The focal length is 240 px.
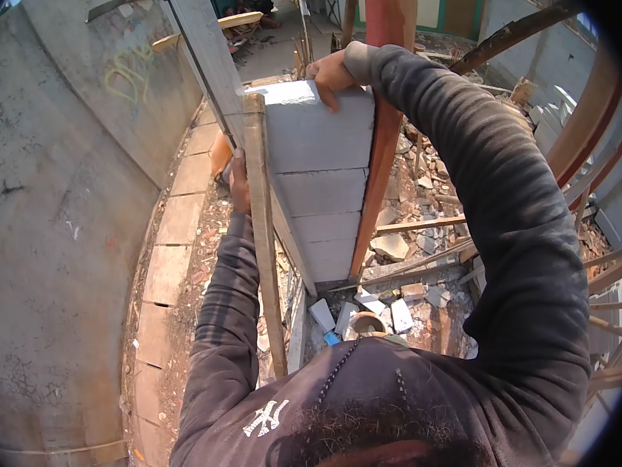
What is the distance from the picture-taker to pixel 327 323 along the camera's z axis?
1443 millimetres

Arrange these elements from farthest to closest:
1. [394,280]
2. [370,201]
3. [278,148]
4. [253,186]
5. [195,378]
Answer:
[394,280]
[370,201]
[278,148]
[253,186]
[195,378]

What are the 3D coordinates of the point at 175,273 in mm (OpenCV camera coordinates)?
(-1224, 367, 1916)

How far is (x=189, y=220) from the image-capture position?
223.7 cm

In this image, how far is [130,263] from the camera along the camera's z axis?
1.892m

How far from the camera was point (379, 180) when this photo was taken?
55.0cm

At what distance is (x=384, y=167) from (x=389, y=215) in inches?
48.70

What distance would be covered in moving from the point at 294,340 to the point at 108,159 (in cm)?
236.4

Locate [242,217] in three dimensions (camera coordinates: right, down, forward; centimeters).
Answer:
(-12.4, -2.9, 42.5)

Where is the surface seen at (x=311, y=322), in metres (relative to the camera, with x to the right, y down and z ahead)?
(0.008, 0.579, 1.500)

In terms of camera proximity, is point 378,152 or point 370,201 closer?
point 378,152

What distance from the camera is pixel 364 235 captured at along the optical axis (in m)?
0.845

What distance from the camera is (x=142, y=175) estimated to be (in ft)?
6.990

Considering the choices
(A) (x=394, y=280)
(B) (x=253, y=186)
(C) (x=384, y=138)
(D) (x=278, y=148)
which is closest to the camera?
(B) (x=253, y=186)

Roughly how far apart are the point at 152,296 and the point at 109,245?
62.8 cm

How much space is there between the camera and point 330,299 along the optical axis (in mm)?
1543

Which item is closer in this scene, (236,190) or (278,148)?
(236,190)

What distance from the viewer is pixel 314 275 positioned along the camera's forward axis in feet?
4.232

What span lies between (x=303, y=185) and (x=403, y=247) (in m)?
1.206

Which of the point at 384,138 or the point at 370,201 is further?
the point at 370,201

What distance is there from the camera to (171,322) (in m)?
1.726

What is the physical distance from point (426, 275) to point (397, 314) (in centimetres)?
35.7

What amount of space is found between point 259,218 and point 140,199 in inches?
94.56
